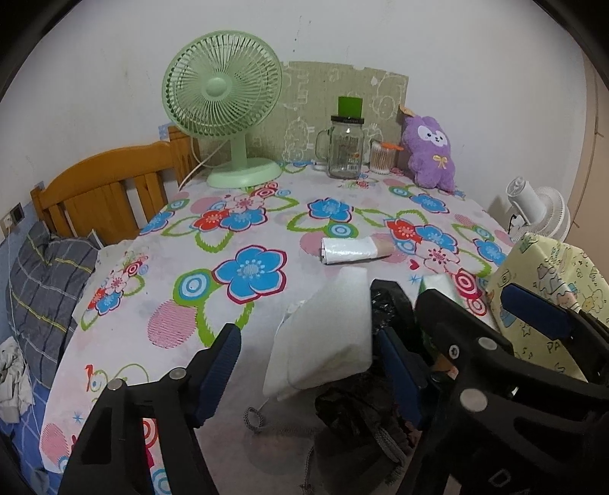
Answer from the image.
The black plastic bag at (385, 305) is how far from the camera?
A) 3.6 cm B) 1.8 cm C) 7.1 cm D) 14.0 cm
D
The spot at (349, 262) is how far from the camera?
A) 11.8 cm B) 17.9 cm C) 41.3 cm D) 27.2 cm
D
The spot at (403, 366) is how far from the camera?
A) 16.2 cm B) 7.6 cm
B
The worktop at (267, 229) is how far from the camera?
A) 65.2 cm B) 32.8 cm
B
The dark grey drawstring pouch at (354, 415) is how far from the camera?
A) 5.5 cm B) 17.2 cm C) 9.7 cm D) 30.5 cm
C
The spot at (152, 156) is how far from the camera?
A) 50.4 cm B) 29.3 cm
A
